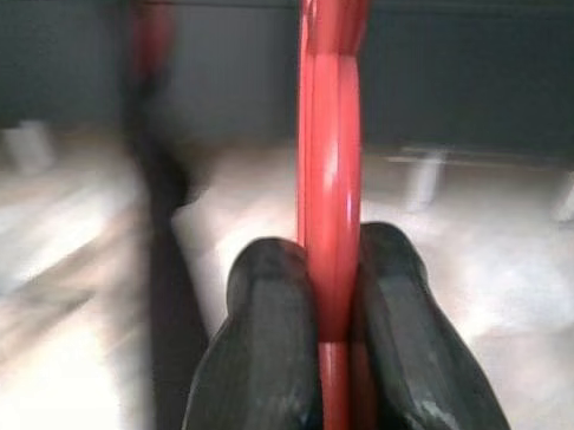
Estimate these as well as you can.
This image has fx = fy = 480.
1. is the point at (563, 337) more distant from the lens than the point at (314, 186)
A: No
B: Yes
B: Yes
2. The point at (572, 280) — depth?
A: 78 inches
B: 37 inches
B: 37 inches
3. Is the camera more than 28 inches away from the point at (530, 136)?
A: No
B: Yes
B: Yes
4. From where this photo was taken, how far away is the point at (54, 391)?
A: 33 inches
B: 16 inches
A: 33 inches
